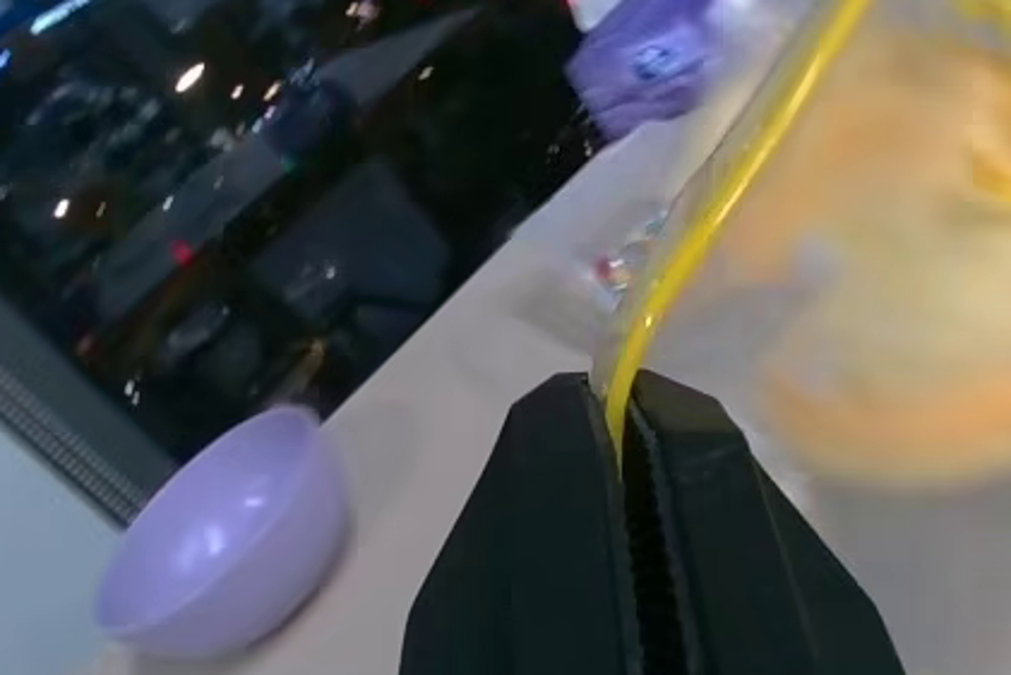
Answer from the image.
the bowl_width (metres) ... 0.120
